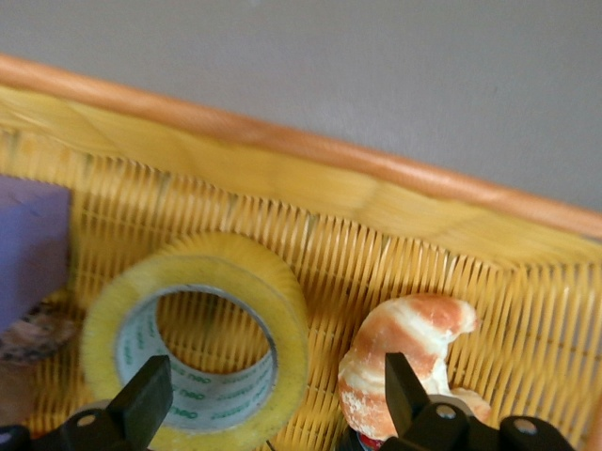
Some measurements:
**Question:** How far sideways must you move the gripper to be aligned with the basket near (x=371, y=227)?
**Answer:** Right by 49 millimetres.

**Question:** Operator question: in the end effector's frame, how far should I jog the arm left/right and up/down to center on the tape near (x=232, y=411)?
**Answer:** Left by 26 millimetres, down by 42 millimetres.

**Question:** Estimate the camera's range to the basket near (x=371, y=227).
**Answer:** 205 millimetres.

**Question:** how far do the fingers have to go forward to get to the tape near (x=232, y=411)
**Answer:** 25 millimetres.

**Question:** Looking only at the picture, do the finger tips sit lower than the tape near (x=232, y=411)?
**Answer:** No.

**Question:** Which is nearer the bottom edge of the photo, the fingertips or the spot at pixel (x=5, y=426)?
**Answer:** The spot at pixel (x=5, y=426).

